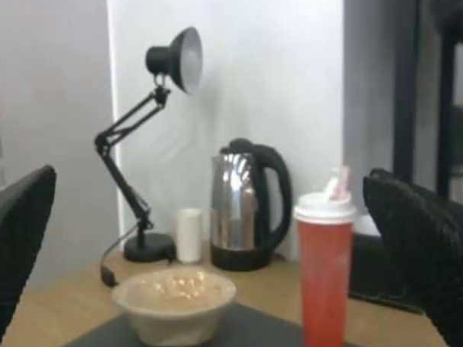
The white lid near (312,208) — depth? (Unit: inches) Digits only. 20.6
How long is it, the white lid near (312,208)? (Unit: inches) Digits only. 3.2
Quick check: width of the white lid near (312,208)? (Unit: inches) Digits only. 1.6
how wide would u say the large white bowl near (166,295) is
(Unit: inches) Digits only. 6.7
